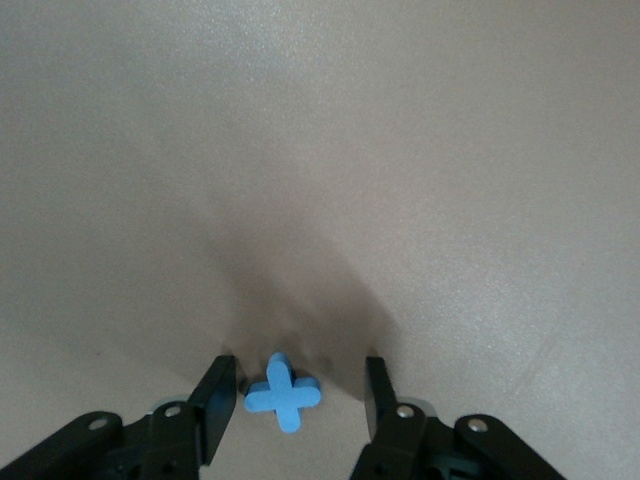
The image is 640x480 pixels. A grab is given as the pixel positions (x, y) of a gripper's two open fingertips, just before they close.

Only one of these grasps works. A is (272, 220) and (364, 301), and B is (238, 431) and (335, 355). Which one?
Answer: B

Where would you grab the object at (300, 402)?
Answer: [[235, 357], [331, 422]]

